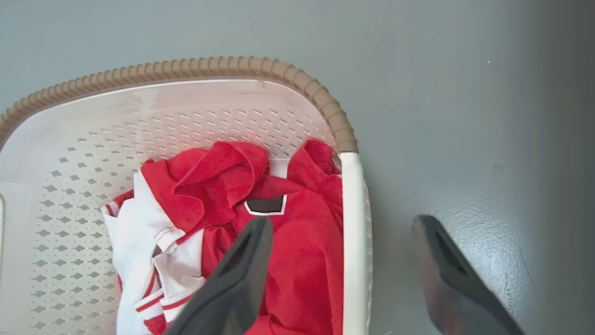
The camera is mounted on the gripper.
The estimated depth of pixel (73,170) from the camera is 316 millimetres.
The depth at pixel (575,46) is 266 millimetres.
Seen from the camera, pixel (146,37) lies at a depth of 452 millimetres.
As far as I can tell, pixel (163,269) is 277 millimetres from the camera.
